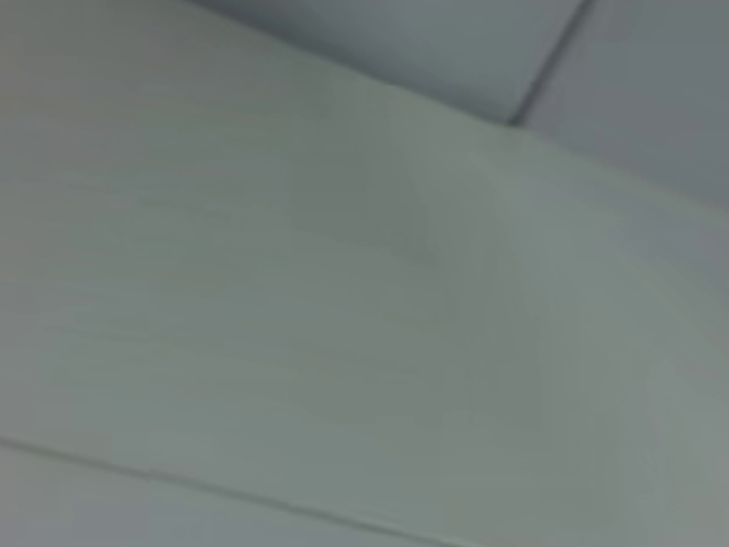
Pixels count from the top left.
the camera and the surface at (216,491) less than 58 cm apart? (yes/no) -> Yes
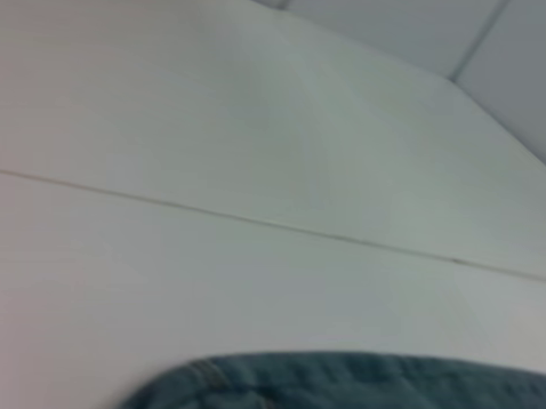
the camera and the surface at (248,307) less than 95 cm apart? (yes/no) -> Yes
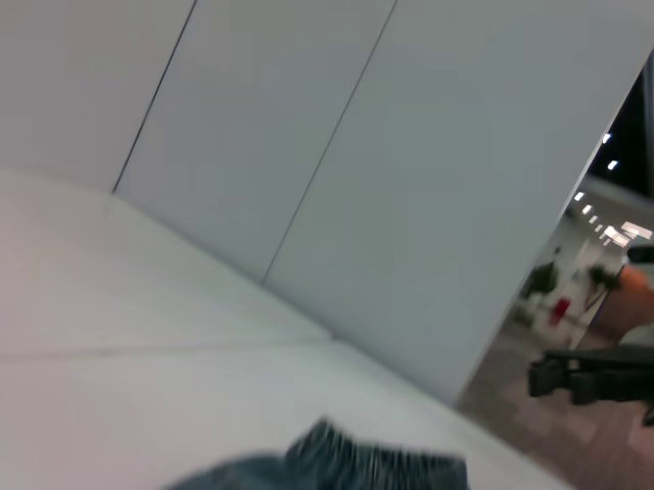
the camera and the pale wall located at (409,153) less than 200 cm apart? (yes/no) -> Yes
